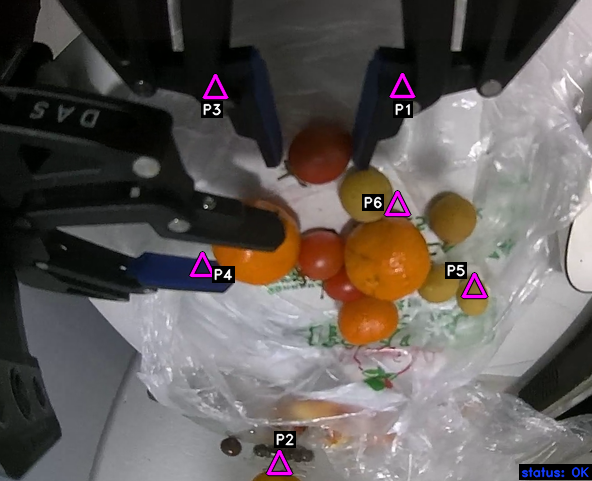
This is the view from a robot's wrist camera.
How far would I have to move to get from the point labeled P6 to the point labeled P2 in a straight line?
502 millimeters
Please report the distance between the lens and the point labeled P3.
66 millimeters
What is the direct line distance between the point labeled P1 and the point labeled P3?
53 millimeters
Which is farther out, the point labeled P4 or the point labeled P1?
the point labeled P4
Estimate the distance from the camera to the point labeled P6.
141 millimeters
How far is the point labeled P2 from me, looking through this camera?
386 millimeters
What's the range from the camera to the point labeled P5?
155 millimeters
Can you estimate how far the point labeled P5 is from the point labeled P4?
172 millimeters
